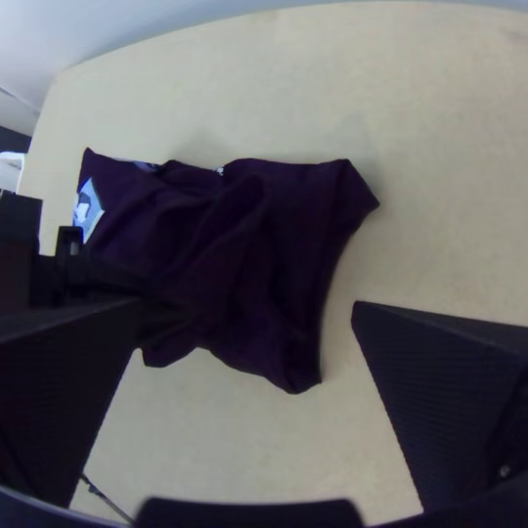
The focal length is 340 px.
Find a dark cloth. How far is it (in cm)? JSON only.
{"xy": [271, 217], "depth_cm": 28.3}
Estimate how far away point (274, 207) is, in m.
0.283
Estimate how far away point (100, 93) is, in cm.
52.6
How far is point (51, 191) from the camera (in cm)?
55.4
